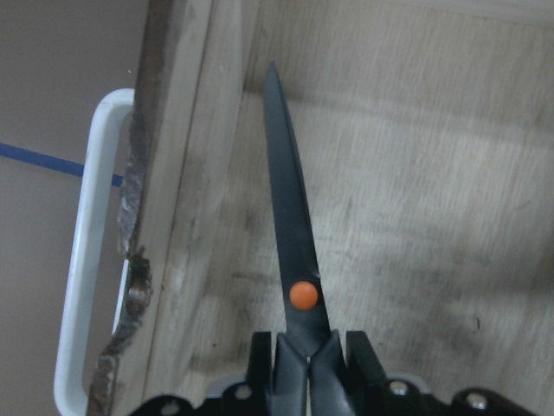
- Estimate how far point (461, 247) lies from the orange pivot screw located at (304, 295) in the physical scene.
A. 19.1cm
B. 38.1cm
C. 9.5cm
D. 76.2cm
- C
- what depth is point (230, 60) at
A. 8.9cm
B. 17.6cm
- B
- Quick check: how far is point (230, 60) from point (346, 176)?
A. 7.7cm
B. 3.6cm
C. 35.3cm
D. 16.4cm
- A
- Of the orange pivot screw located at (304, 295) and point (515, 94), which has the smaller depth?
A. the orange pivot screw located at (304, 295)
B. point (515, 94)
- A
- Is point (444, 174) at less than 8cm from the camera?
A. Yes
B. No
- B
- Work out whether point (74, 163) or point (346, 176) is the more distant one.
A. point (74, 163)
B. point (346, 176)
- A
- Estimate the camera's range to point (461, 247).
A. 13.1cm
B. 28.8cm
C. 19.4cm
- C
